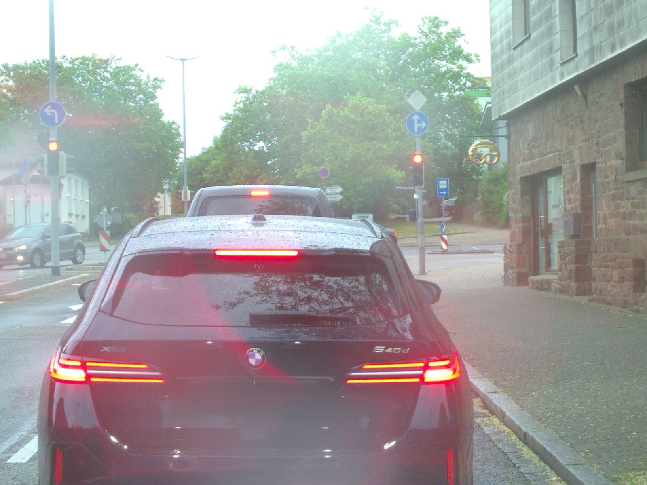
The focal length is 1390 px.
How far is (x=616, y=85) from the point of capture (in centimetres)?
2015

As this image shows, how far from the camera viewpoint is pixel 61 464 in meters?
5.12

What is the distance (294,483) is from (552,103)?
1971cm

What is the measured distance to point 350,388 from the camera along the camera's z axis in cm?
531

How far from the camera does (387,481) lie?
5.29 metres

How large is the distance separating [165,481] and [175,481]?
0.04 metres

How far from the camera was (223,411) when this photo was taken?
17.4ft

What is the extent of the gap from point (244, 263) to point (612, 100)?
1557cm

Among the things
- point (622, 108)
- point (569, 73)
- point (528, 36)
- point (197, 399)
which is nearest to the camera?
point (197, 399)

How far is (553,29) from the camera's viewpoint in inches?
896

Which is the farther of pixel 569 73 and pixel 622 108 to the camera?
pixel 569 73

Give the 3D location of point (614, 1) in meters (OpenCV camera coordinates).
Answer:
(4.02, -3.31, 19.15)

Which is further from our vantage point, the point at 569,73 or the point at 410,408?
the point at 569,73

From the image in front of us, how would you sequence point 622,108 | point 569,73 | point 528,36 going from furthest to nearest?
point 528,36 > point 569,73 > point 622,108

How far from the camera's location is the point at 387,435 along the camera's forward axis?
5308 millimetres

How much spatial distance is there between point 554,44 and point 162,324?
1832 centimetres

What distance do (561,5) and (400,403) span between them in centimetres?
1768

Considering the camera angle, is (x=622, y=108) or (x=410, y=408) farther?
(x=622, y=108)

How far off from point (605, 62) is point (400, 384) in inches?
595

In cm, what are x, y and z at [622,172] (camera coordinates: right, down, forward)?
(427, -100, 1987)

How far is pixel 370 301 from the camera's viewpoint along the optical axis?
5.41 m

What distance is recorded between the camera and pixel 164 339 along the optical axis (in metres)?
5.37

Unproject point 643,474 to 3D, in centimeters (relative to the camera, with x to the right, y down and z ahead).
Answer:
(177, 128, 769)
